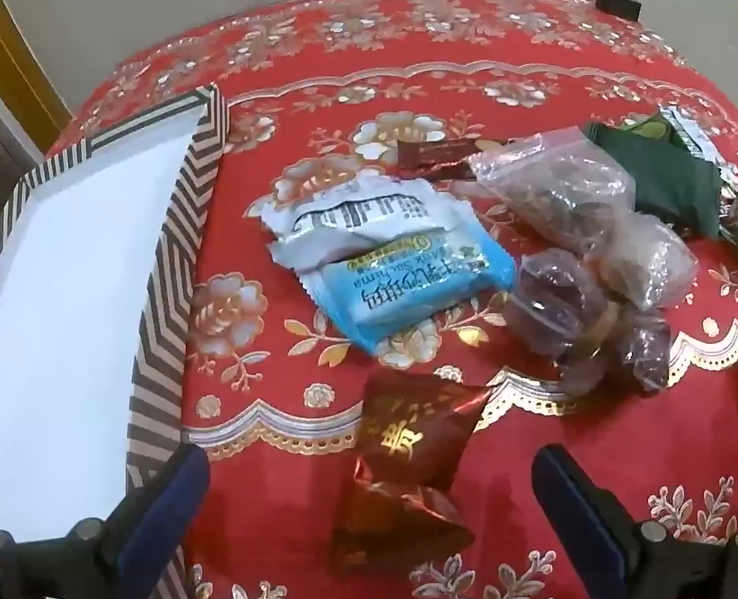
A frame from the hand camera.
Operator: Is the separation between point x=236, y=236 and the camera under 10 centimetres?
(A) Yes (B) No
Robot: (B)
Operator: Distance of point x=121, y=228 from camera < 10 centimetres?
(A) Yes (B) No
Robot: (B)
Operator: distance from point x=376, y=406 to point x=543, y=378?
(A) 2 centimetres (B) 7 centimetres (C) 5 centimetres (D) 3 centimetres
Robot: (B)
